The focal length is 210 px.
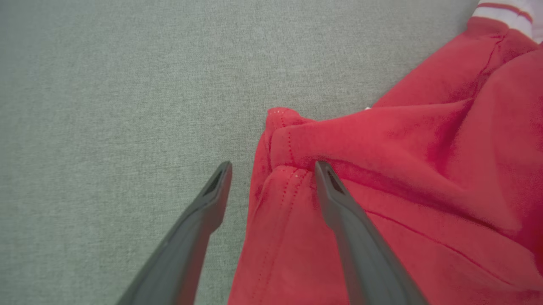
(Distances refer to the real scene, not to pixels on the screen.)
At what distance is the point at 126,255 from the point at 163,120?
0.306 ft

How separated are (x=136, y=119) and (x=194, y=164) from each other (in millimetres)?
59

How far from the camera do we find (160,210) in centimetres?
13.0

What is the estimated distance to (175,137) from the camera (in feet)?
0.470

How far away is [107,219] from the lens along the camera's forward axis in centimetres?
12.8

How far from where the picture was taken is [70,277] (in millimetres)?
119

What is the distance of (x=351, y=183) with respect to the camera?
0.122m

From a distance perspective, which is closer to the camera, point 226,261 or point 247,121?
point 226,261

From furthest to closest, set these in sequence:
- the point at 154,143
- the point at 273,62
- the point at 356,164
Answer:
1. the point at 273,62
2. the point at 154,143
3. the point at 356,164

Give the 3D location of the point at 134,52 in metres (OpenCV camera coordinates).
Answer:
(-0.116, -0.092, 0.167)

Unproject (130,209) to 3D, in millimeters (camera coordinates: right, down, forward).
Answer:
(-92, 32, 130)

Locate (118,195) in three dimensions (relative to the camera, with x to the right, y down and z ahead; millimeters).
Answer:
(-102, 24, 132)

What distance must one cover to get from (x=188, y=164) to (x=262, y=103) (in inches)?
2.71

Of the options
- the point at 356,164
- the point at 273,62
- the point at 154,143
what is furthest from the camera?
the point at 273,62

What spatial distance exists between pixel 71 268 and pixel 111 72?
146mm

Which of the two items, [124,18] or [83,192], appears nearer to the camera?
[83,192]

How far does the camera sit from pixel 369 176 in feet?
0.395

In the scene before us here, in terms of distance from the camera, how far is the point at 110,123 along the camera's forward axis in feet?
0.480

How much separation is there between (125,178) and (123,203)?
17 mm

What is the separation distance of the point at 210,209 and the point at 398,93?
0.153 meters

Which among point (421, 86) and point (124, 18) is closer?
point (421, 86)

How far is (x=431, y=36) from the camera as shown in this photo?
18.2cm

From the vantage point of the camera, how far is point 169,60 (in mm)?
164
